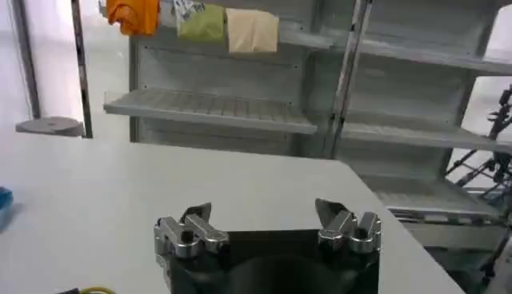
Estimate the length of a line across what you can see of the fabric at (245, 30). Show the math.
Real span ~ 18.9 cm
Edges: (228, 30), (278, 30)
Apparent span = 278 - 228 = 50 px
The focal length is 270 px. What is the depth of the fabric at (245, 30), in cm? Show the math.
Distance = focal length * real span / apparent span = 270 * 18.9 / 50 = 102.1 cm
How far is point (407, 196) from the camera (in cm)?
142.9
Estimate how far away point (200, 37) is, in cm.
100.1
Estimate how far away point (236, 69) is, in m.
1.40
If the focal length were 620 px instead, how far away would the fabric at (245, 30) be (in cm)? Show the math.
Distance = focal length * real span / apparent span = 620 * 18.9 / 50 = 234.4 cm
